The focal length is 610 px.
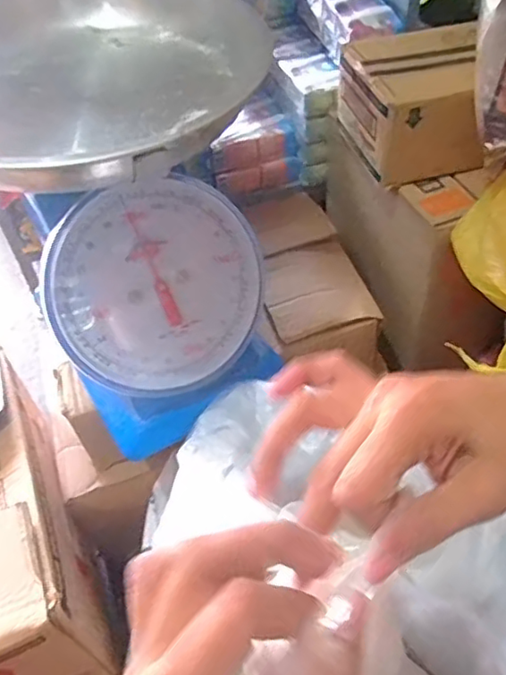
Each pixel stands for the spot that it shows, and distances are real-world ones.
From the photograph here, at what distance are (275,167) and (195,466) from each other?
1.584 feet

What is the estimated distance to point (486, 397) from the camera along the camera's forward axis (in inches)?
8.91

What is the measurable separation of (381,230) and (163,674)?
0.660 meters

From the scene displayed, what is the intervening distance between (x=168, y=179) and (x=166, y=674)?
47.6 centimetres

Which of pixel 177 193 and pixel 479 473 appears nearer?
pixel 479 473

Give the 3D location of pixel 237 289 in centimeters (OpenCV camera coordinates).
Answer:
(-1.5, -5.0, 63.4)

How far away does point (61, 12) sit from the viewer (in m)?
0.582

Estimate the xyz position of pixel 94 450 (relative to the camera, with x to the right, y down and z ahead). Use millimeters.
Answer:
(-188, 134, 738)

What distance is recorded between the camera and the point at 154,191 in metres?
0.575

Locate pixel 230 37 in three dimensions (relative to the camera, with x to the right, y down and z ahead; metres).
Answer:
(-0.020, -0.274, 0.558)

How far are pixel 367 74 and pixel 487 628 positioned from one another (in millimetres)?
542

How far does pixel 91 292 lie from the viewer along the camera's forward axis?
56.8cm

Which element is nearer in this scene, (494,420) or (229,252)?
(494,420)

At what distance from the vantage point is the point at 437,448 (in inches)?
8.91

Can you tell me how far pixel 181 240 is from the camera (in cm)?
59.7

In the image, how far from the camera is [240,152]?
2.717 ft

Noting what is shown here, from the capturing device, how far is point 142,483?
738 mm

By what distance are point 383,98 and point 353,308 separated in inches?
9.32

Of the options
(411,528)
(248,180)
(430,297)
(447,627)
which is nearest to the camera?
(411,528)

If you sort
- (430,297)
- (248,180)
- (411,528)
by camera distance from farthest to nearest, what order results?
(248,180) > (430,297) > (411,528)

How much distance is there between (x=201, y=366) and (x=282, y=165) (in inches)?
14.72

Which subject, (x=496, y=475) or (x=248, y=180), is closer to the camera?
(x=496, y=475)

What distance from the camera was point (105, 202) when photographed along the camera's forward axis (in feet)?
1.814
